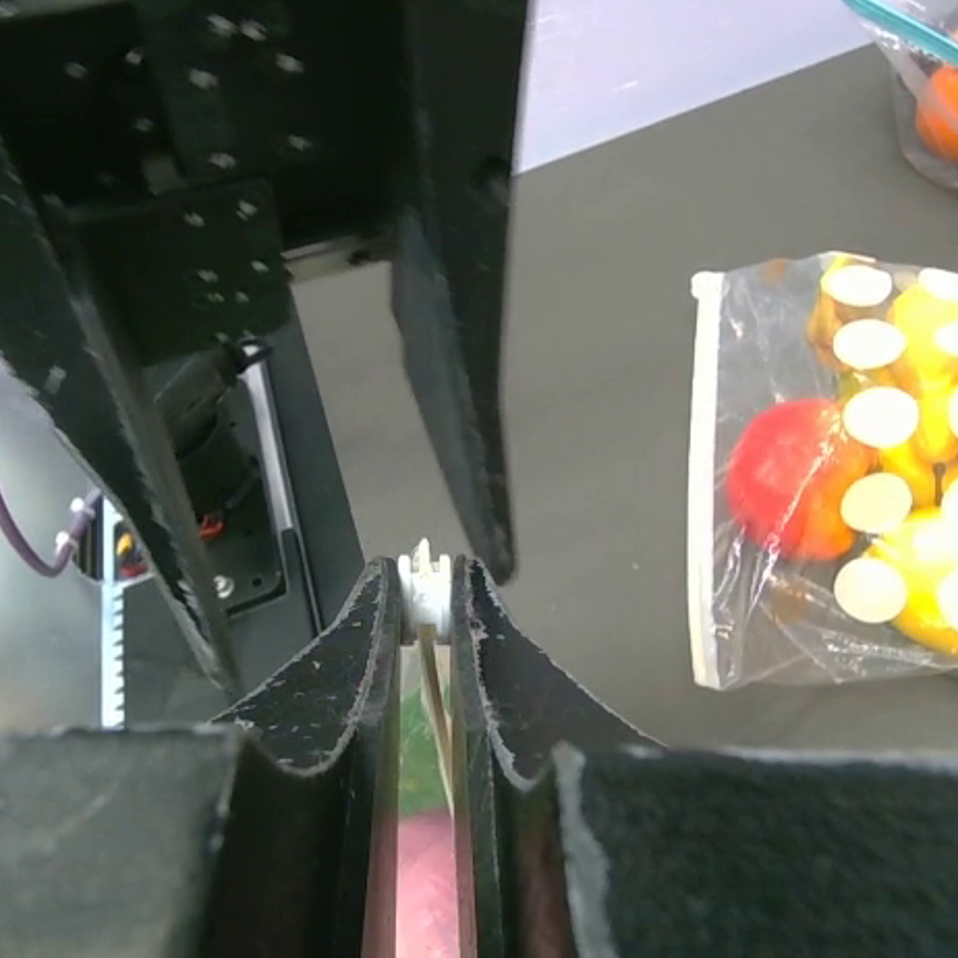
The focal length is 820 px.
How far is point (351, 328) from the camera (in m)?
0.631
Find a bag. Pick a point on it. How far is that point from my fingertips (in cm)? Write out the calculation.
Where the fingertips would meet: pixel (431, 578), depth ≈ 14.9 cm
Bag: pixel (900, 461), depth ≈ 35.5 cm
Forward = object depth - fingertip depth = 35.5 - 14.9 = 20.6 cm
Right of the fingertips ≈ 20.1 cm
Down from the fingertips ≈ -2.3 cm
Straight-line distance = √(forward² + right² + down²) = √(20.6² + 20.1² + (-2.3)²) = 28.9 cm
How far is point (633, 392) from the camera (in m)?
0.525
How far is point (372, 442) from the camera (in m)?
0.552
